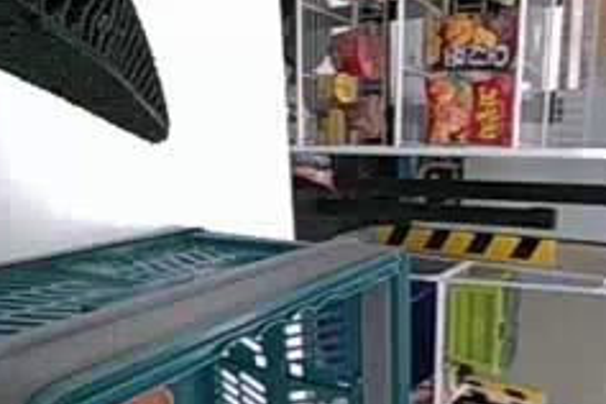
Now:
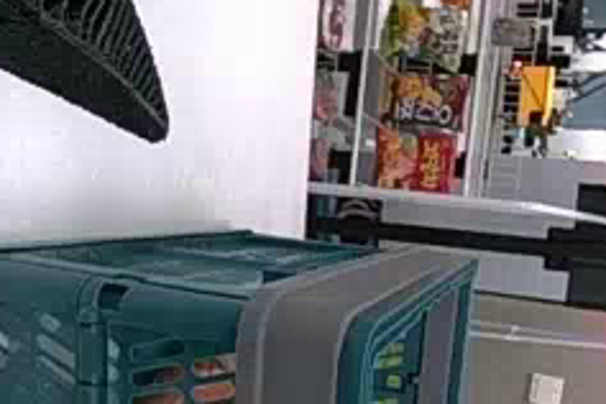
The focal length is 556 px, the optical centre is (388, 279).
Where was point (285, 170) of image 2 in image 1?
[253, 155]
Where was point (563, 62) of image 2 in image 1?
out of view
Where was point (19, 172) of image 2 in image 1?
out of view
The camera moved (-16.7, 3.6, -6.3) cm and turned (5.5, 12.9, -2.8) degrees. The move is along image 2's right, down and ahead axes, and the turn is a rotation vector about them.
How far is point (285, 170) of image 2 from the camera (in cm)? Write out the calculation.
In image 1: (253, 155)
Lens distortion: small
With the camera's turn undone = (253, 155) rotated by (-5.5, -12.9, 2.8) degrees = (120, 192)
Parallax in x = 120 - 285 = -165 px
Pixels from centre = 120 - 388 = -268 px
Depth = (focal length × move right - pixels from centre × move ahead) / parallax = (556 × (-16.7) - (-268) × (-6.3)) / (-165) = (-9285.2 - 1688.4) / (-165) = -10973.6 / (-165) = 66.5 cm
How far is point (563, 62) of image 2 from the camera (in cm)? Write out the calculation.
In image 1: out of view, so can't triangulate
Depth by eye ≈ 856.2 cm
